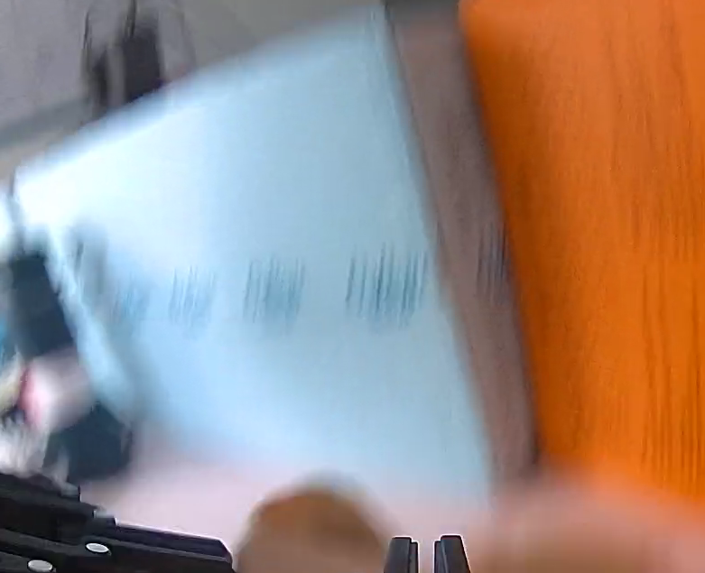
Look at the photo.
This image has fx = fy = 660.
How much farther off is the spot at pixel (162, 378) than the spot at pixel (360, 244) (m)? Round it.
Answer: 0.19m
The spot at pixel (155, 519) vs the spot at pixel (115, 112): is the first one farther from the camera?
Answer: No
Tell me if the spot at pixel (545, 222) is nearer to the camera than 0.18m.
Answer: No
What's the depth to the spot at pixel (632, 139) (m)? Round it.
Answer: 0.28m
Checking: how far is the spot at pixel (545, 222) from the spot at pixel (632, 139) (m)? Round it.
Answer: 0.07m
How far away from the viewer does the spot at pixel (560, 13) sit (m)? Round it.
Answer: 0.28m
